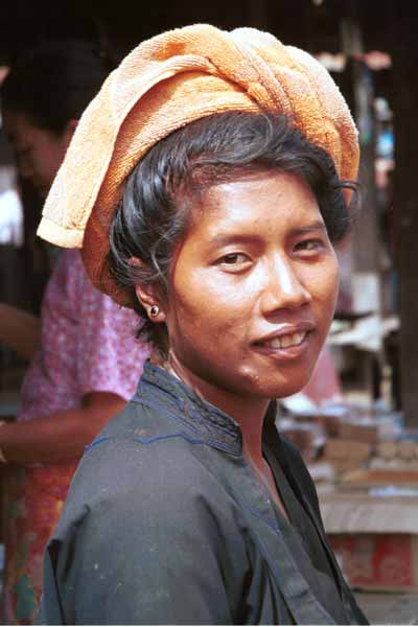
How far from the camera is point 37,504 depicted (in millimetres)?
2502

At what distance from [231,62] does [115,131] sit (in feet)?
0.63

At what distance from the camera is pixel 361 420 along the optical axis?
5.73 m

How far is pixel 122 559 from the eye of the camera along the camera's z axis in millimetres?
1143

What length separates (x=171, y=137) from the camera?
138 cm

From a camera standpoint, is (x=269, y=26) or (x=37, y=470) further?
(x=269, y=26)

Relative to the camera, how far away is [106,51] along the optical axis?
3.25m

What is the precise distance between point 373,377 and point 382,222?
463cm

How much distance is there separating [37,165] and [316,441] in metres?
2.58

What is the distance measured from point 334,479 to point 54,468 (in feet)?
5.37

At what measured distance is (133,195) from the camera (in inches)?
55.1

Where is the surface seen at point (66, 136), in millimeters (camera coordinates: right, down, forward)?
(-342, -425, 2432)

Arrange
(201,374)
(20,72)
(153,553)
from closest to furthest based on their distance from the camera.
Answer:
(153,553)
(201,374)
(20,72)

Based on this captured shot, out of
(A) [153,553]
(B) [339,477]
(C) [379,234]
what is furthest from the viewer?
(C) [379,234]

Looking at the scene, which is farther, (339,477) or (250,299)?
(339,477)

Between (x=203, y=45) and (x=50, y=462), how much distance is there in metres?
1.32

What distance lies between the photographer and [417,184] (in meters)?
6.12

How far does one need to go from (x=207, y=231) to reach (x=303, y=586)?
46 centimetres

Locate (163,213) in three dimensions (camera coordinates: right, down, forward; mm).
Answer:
(-61, -133, 1354)

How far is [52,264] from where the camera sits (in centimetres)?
298

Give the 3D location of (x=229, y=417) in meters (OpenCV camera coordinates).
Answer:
(0.03, 0.14, 1.35)

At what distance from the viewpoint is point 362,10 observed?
628cm

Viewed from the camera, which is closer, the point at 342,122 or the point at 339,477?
the point at 342,122
